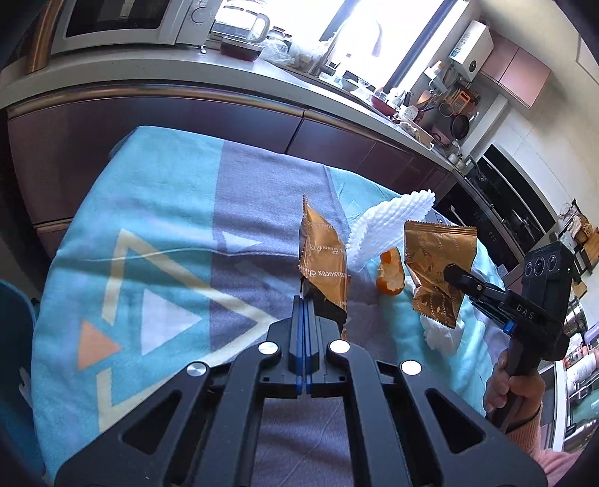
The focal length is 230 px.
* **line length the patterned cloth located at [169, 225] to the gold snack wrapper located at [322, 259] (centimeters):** 12.9
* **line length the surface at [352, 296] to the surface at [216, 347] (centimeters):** 13.4
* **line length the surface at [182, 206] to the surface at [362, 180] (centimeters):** 30.6
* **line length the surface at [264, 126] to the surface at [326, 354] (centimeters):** 52.0
